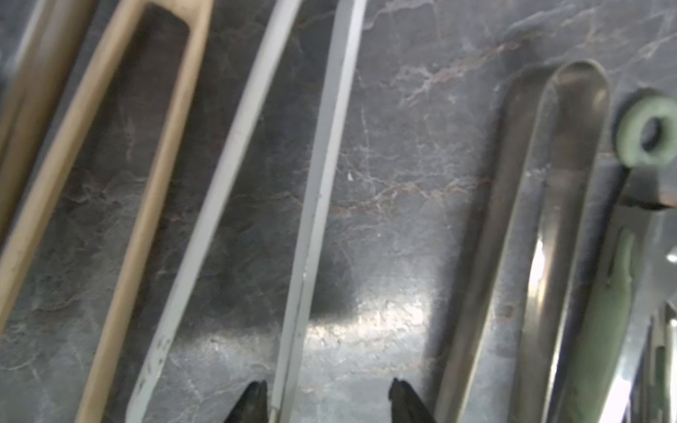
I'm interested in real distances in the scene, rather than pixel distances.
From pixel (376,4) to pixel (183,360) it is 125 millimetres.
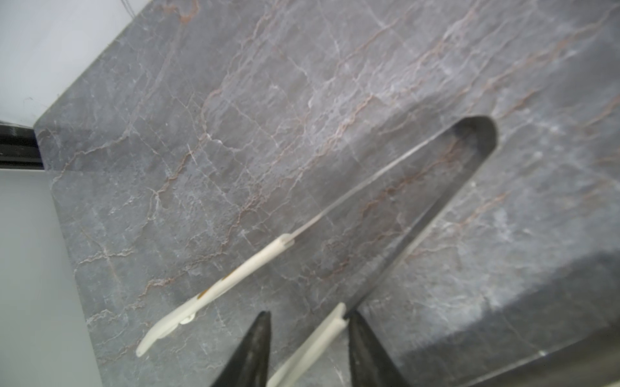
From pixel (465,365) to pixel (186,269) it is 142 millimetres.
